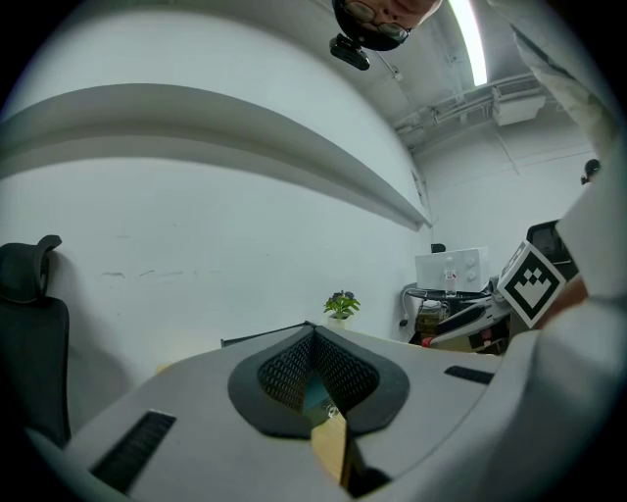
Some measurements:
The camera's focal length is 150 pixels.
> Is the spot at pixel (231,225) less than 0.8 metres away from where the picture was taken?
yes
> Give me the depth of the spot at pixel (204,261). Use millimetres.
~359 millimetres
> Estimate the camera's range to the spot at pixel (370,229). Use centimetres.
~94.2 centimetres
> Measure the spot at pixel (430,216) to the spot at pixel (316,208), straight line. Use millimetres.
~2709 millimetres
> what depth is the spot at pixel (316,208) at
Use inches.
~25.7 inches
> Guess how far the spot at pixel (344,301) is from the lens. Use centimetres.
~46.7 centimetres
